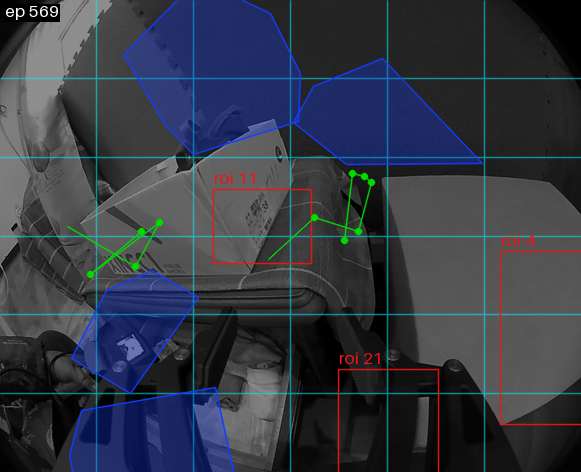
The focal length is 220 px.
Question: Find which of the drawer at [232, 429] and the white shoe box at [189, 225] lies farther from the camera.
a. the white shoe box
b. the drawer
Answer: b

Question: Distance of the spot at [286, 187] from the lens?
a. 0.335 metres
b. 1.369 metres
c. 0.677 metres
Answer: a

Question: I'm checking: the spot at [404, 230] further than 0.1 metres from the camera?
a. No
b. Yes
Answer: b

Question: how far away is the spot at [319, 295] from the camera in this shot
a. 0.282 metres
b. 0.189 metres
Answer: b

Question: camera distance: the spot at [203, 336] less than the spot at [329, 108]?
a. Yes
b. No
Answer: a

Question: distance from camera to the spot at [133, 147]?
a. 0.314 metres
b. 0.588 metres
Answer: b

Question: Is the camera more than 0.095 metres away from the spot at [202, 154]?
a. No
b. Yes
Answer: b

